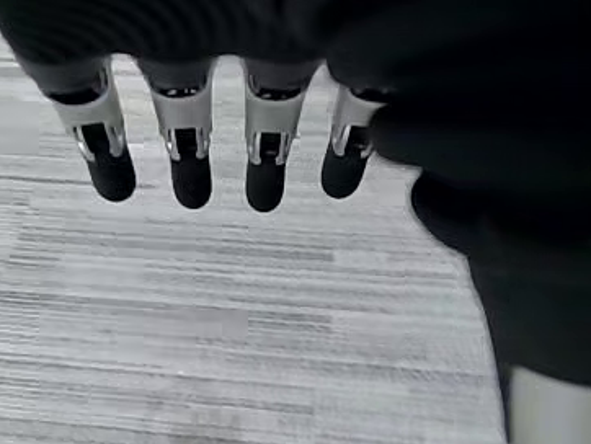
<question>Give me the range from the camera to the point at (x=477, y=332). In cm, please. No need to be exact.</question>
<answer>67 centimetres</answer>
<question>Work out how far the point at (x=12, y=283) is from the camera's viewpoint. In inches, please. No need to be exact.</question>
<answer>28 inches</answer>
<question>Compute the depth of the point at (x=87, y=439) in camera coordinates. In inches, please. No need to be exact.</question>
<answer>22 inches</answer>
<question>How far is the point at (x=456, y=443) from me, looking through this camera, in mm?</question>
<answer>575 millimetres</answer>
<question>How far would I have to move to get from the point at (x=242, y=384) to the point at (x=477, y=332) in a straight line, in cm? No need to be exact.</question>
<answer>31 centimetres</answer>
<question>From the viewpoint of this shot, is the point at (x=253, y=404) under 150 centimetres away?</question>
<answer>yes</answer>
